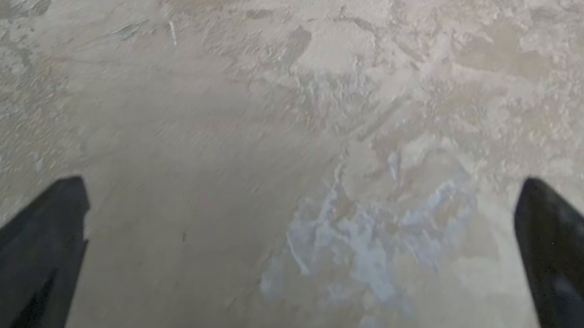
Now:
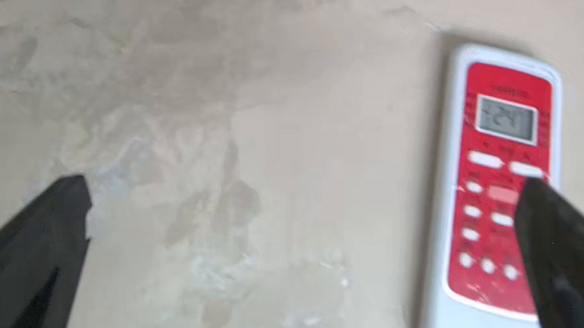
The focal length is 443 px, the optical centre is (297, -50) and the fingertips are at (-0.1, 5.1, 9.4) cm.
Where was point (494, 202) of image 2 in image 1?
out of view
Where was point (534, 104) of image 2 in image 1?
out of view
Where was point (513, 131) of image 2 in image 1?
out of view
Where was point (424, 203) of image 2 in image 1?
out of view
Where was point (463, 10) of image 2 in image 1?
out of view
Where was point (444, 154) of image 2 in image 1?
out of view
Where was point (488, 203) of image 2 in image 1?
out of view
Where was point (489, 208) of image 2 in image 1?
out of view
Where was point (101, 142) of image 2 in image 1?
[401, 178]
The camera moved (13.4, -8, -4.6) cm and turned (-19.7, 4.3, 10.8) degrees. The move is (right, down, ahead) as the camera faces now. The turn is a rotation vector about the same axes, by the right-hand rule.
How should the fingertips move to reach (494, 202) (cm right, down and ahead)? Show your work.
In image 1: out of view, so can't triangulate
Estimated depth ≈ 20.1 cm
Right of the camera ≈ 9.0 cm
Down from the camera ≈ 10.7 cm
Offset = (right, down, depth) - fingertips = (9.0, 10.7, 20.1) - (-0.1, 5.1, 9.4) = (9.1, 5.6, 10.7) cm
Is that point where the fingertips would close? no
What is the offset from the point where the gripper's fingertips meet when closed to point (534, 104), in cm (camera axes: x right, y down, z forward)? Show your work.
In image 1: out of view, so can't triangulate
Estimated depth ≈ 21.4 cm
Right of the camera ≈ 11.5 cm
Down from the camera ≈ 7.0 cm
Offset = (right, down, depth) - fingertips = (11.5, 7.0, 21.4) - (-0.1, 5.1, 9.4) = (11.6, 1.9, 12.0) cm
Is that point where the fingertips would close? no
